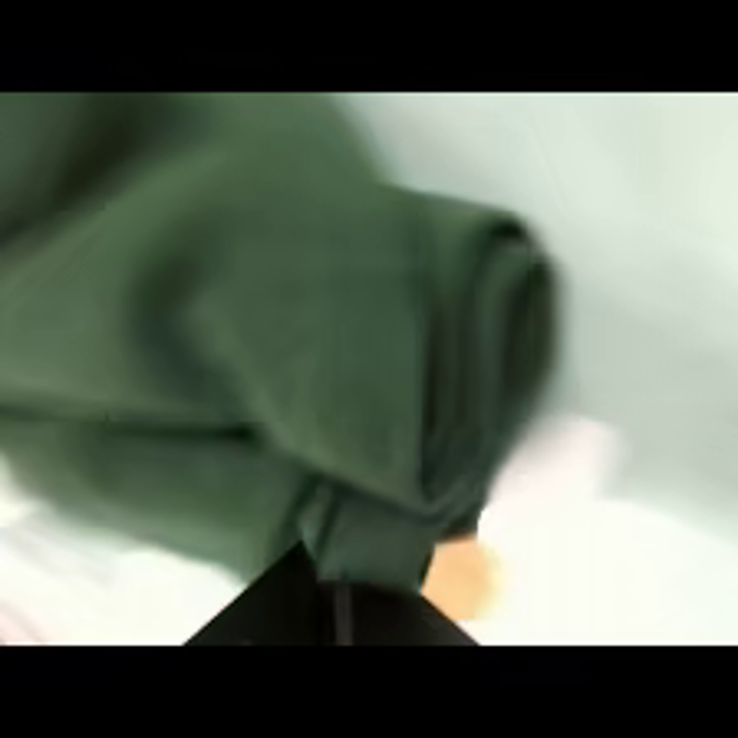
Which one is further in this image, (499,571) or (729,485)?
(499,571)

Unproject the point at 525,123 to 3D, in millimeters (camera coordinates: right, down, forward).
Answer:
(36, -50, 132)

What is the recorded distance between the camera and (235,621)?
0.141m

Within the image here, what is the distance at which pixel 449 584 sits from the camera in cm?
19.6

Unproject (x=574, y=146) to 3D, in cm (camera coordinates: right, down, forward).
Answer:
(4.2, -4.4, 12.6)

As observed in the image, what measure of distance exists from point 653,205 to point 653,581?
0.075 m

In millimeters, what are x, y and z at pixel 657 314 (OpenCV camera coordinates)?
(58, -16, 129)

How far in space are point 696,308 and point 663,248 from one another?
1.1 cm

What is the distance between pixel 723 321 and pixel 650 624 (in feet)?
0.223

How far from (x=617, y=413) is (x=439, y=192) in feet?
0.182

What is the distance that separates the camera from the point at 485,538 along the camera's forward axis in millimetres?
181

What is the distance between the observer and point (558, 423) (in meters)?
0.154

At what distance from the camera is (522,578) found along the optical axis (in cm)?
17.8

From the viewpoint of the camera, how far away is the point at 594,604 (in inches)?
6.50

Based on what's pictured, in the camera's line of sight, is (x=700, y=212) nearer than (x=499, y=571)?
Yes

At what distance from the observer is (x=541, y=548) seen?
0.170m

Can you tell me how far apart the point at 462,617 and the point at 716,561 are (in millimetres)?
72

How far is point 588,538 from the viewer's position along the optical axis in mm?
160

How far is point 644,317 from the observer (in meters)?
0.131
